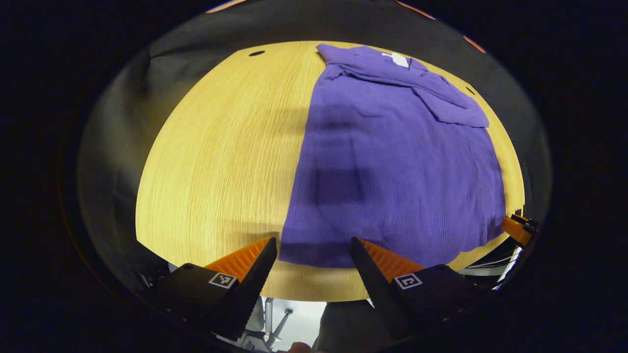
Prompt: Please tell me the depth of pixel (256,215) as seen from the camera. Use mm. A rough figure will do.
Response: approximately 179 mm

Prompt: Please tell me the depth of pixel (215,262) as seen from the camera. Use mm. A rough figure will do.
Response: approximately 88 mm

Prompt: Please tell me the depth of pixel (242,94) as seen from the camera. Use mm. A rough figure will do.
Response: approximately 251 mm

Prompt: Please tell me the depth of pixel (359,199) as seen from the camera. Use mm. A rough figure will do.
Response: approximately 173 mm

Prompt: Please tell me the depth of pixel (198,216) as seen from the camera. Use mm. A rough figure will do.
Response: approximately 179 mm

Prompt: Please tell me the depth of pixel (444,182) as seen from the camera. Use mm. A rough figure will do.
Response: approximately 166 mm

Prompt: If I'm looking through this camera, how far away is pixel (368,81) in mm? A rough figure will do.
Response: approximately 249 mm

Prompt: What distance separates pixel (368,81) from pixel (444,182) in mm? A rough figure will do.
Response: approximately 261 mm

